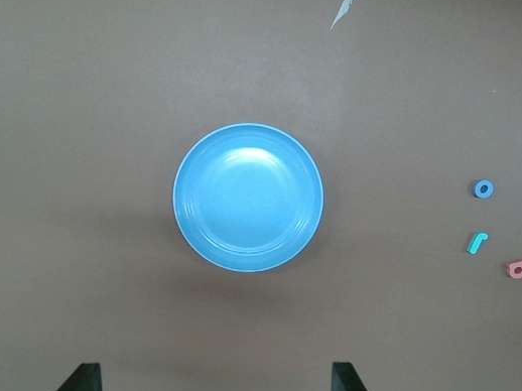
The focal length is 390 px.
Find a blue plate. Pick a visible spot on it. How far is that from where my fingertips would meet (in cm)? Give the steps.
Where the fingertips would meet: pixel (217, 370), depth ≈ 16.4 cm
Blue plate: pixel (249, 192), depth ≈ 53.0 cm
Forward = object depth − fingertip depth = 53.0 − 16.4 = 36.6 cm
Right of the fingertips ≈ 2.0 cm
Down from the fingertips ≈ -10.3 cm
Straight-line distance = √(forward² + right² + down²) = √(36.6² + 2.0² + (-10.3)²) = 38.1 cm
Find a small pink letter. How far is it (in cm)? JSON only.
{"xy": [517, 269], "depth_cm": 56.0}
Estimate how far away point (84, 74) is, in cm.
50.6
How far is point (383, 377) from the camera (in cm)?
59.1
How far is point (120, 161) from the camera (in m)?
0.528
